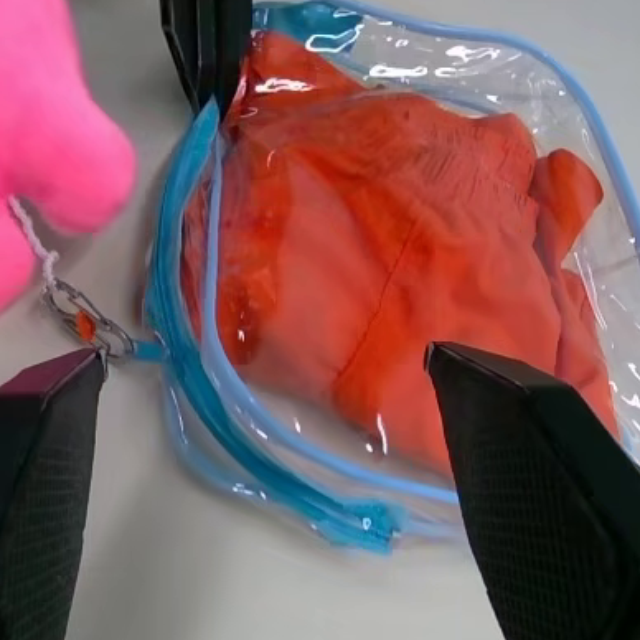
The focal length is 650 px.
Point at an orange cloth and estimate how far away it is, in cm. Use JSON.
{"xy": [391, 221], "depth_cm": 22.1}
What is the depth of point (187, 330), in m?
0.187
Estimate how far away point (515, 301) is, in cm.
21.8
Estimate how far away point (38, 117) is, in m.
0.163
